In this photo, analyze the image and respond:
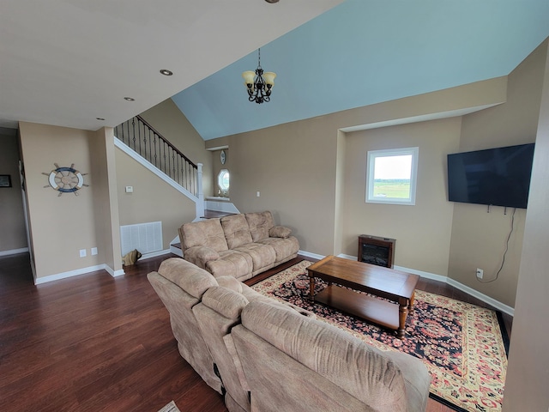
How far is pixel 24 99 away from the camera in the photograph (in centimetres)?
228

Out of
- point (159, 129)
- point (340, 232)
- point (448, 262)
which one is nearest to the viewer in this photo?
point (448, 262)

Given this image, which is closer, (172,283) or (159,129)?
(172,283)

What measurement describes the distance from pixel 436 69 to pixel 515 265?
2506 mm

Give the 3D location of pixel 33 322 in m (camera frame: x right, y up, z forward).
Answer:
(-2.65, -1.28, 2.43)

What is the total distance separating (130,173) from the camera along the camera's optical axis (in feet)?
13.6

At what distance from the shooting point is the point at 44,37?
1.33m

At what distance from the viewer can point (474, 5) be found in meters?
2.13

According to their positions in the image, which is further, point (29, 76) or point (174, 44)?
point (29, 76)

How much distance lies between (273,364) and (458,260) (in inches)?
140

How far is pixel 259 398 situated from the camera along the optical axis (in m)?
1.15

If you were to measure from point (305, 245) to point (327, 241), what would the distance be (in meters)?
0.52

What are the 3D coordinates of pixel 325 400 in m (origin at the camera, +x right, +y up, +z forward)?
(0.18, -0.70, 0.79)

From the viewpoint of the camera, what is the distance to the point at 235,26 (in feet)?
4.08

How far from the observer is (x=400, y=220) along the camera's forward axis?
379 cm

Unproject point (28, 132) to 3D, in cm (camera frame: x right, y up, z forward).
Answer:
(-349, 104, 314)

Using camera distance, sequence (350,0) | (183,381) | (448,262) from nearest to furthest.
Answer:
(183,381) < (350,0) < (448,262)

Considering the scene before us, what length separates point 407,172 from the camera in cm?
368

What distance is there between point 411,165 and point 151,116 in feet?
20.5

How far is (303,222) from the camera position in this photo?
15.2 ft

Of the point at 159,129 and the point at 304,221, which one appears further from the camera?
the point at 159,129

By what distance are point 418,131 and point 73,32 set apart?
13.4 feet

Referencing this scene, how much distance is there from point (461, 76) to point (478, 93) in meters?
0.29
